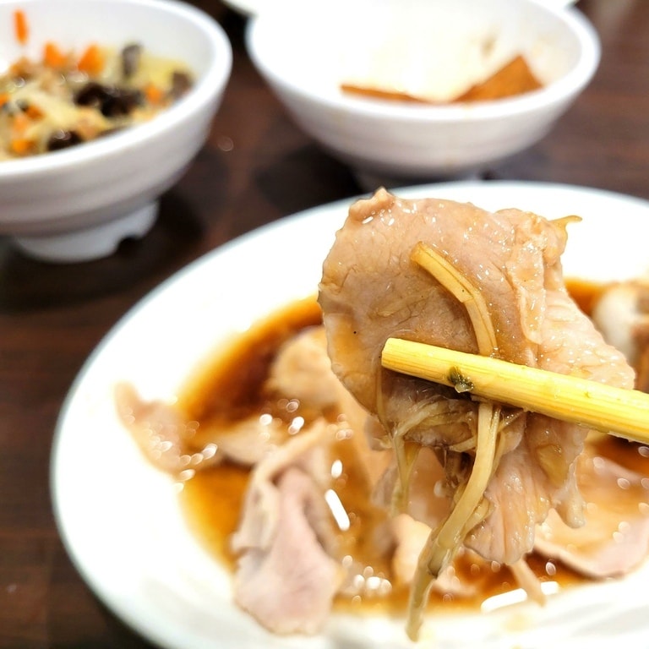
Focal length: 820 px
> Depth reading at the point at (128, 71)? In cm, please. Reply in plain English.
Looking through the camera, the point at (128, 71) is about 33.1 cm away.
> I wonder if the bowl foot @ (91, 237) is further away from the camera than the point at (608, 368). Write 1 for yes and 0 for no.
1
> Less than 17 cm between the lens and the point at (135, 273)? Write 1 for yes and 0 for no.
0
